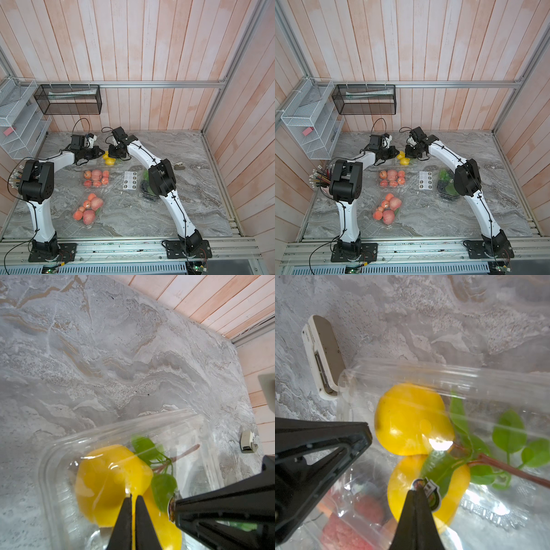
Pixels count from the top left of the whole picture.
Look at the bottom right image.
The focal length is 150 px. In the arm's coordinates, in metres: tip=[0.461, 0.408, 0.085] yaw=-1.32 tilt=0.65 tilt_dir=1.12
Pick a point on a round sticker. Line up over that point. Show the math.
Round sticker: at (429, 492)
Going straight down, the gripper lands at: (451, 461)
Offset right in the picture ≈ 0.006 m, ignoring height (the point only appears left of the landing spot because of the viewpoint)
Offset up in the picture ≈ 0.005 m, ignoring height (the point only appears below the landing spot because of the viewpoint)
Picture right, in the arm's axes = (cos(yaw), sin(yaw)) = (cos(-1.32), sin(-1.32)) = (0.248, -0.969)
Picture up, in the arm's axes = (-sin(yaw), cos(yaw)) = (0.969, 0.248)
Move = offset right · picture right + offset up · picture up = 0.006 · (0.248, -0.969) + 0.005 · (0.969, 0.248) = (0.006, -0.005) m
New position = tip + move = (0.461, 0.408) + (0.006, -0.005) = (0.467, 0.403) m
Length of the move = √(0.006² + (-0.005)²) = 0.008 m
Lined up before moving (within 0.02 m)? 0.008 < 0.02, so yes
